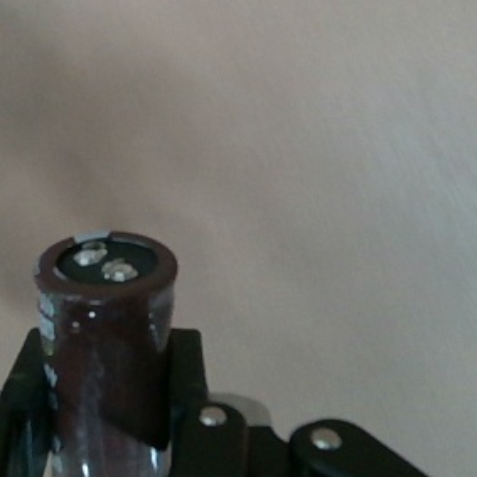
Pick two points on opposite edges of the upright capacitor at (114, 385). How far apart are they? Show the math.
Physical size ≈ 2.4 cm
Edge pixels: (51, 385), (164, 385)
Apparent size = 164 − 51 = 113 px
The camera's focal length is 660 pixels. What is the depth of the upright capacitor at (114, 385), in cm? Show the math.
Depth = focal length × physical size / apparent size = 660 × 2.4 / 113 = 14.0 cm
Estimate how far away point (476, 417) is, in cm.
20.8
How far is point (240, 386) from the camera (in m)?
0.207
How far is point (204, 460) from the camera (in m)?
0.102
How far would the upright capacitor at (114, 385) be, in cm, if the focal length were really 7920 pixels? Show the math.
Depth = focal length × physical size / apparent size = 7920 × 2.4 / 113 = 168.2 cm
